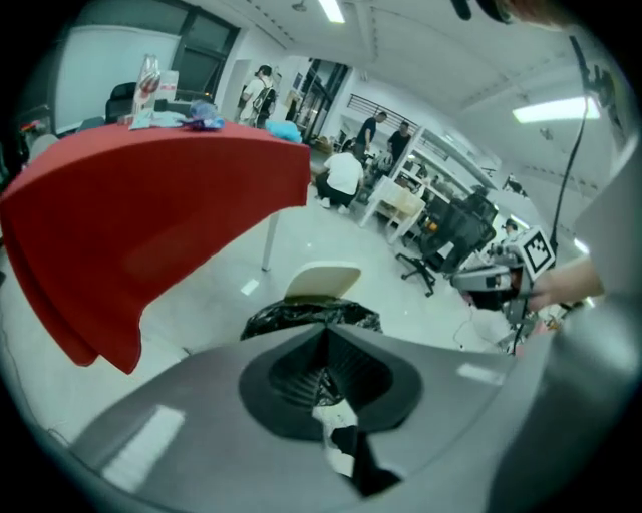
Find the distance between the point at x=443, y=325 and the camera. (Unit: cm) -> 126.7 cm
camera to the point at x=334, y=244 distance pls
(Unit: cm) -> 154.1 cm
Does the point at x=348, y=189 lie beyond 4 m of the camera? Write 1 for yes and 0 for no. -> 0
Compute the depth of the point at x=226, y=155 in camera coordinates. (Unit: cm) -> 25.0 cm
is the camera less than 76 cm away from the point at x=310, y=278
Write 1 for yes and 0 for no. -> 1
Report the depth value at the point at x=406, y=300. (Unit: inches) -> 52.7 in
